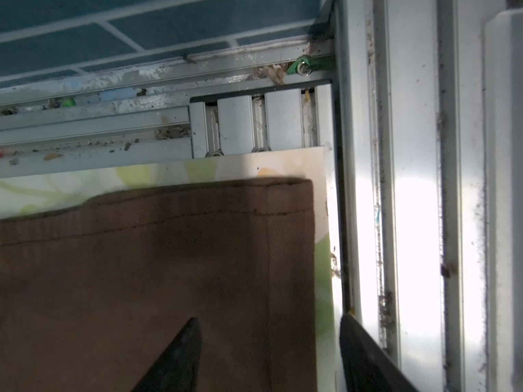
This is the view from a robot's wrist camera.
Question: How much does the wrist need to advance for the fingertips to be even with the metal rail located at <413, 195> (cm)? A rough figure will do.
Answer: Projected onto the approach axis, the distance from the fingertips to the metal rail located at <413, 195> comes to 4 centimeters.

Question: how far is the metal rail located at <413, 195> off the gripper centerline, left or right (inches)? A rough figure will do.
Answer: I need to move sideways to line up with the metal rail located at <413, 195>, and the move is 3 inches to the right.

